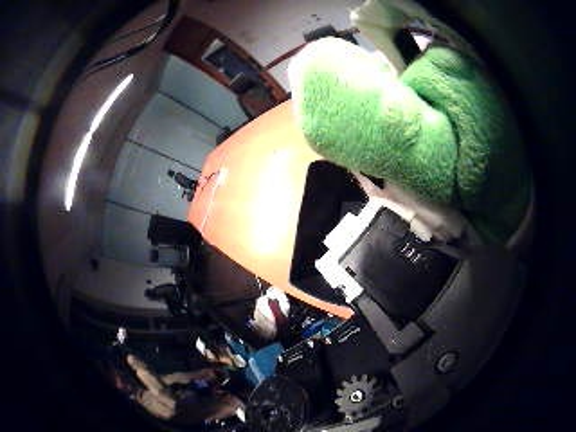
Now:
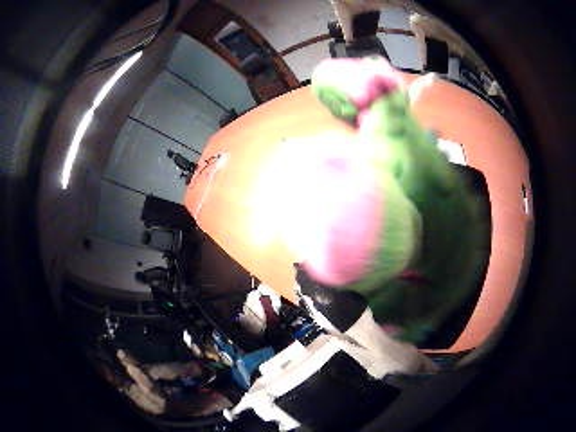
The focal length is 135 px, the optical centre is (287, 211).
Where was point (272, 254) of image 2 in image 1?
[274, 255]
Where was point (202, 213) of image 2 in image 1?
[207, 226]
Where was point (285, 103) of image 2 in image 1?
[274, 116]
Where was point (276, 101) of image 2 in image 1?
[266, 115]
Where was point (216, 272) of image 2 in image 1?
[225, 284]
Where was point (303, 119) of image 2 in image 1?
[291, 131]
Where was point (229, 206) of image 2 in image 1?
[232, 216]
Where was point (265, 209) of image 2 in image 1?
[264, 216]
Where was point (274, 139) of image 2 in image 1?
[267, 152]
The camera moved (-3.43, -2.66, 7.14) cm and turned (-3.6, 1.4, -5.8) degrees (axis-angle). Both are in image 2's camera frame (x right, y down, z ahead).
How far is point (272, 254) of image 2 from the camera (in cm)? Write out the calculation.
Same point in image 1: (274, 255)
Lens distortion: small
Without the rotation = (274, 255) rotated by (3.6, -1.4, 5.8) degrees = (267, 244)
Shift in y = 244 - 254 = -10 px
Pixels from centre = 244 - 211 = 33 px
Depth = (focal length × move down - pixels from centre × move ahead) / shift = (135 × (-2.66) - 33 × 7.14) / (-10) = (-359.1 - 235.62) / (-10) = -594.72 / (-10) = 59.5 cm
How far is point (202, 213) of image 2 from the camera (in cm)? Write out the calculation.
Same point in image 1: (207, 226)
Lens distortion: too large to triangulate
Depth ≈ 116.2 cm
